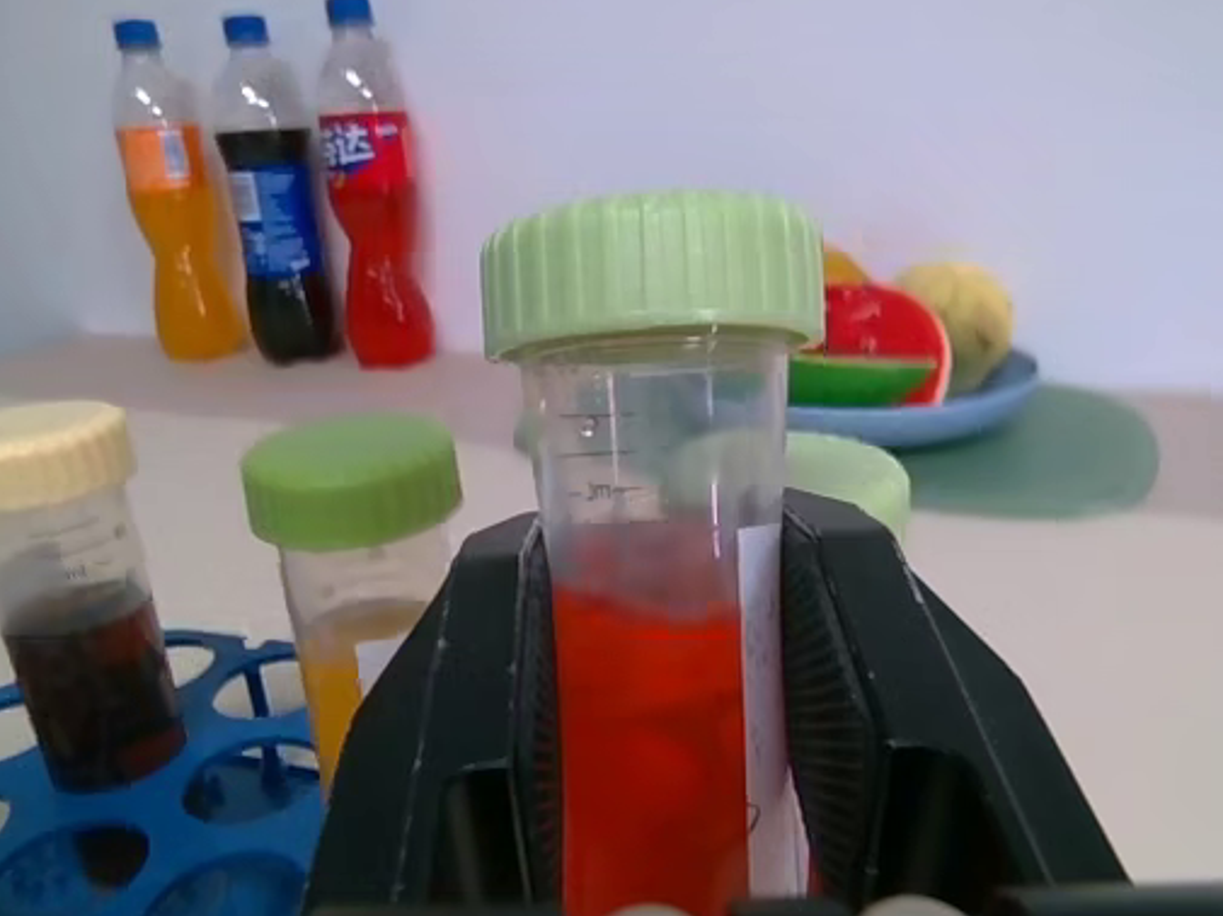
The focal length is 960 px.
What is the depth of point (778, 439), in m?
0.090
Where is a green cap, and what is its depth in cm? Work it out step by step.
Position in the image: (357, 481)
Endpoints: (245, 498), (456, 466)
Span in the image = √((456 − 245)² + (498 − 466)²) = 213 px
Physical span ≈ 3.4 cm
Depth = focal length × physical span / span in the image = 960 × 3.4 / 213 = 15.3 cm
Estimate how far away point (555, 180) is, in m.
0.656
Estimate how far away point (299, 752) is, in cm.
21.2
